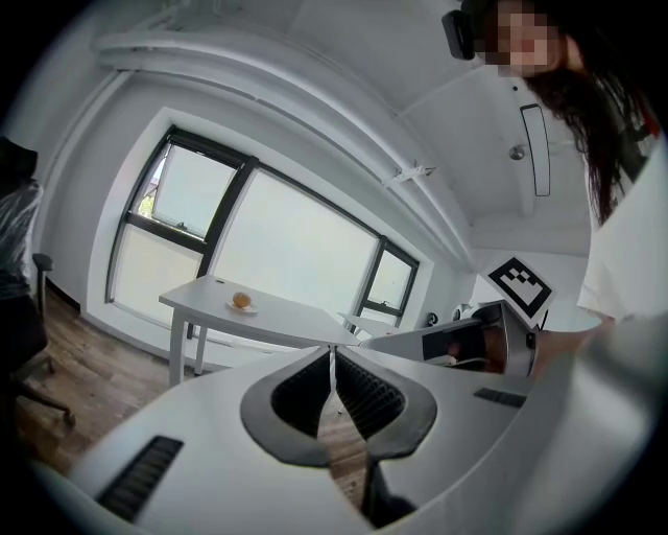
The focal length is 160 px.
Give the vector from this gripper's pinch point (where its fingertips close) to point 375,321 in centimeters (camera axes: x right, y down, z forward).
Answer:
(42.0, 50.7, 147.0)

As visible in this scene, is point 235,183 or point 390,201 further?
point 390,201

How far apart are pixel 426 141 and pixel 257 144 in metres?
2.115

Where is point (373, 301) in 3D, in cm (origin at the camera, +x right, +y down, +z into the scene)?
(51.0, 44.0, 201.7)

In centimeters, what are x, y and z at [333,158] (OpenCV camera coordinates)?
(-0.9, -96.3, 121.6)

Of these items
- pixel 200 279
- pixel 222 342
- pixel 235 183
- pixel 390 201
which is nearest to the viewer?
pixel 200 279

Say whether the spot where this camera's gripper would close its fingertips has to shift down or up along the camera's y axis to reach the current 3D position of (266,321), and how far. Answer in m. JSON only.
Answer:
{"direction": "down", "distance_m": 0.165}

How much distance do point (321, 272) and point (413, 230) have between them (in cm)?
124.1

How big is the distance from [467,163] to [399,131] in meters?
1.143

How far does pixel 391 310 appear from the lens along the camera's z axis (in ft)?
7.201

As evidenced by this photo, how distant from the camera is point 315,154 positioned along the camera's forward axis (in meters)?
1.138

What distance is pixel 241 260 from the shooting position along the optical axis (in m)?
1.280

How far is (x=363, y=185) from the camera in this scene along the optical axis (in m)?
1.392

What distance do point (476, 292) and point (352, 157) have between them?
290.2 cm

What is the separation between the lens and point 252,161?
3.693 feet

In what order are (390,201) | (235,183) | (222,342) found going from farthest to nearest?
1. (390,201)
2. (222,342)
3. (235,183)

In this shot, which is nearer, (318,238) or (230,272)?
(230,272)

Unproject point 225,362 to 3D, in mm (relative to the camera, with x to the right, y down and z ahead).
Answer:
(-893, 775, 1032)

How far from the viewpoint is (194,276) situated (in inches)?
41.79

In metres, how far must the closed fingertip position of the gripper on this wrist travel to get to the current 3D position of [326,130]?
1.299

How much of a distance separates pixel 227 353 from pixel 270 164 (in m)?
1.731

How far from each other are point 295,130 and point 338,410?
2293mm

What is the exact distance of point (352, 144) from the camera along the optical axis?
97.4cm

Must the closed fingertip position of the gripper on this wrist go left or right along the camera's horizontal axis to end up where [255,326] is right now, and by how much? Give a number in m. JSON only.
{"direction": "left", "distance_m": 0.292}

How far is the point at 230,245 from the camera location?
1219 millimetres

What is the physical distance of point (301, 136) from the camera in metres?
1.058

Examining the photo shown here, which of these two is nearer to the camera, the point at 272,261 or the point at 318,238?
the point at 272,261
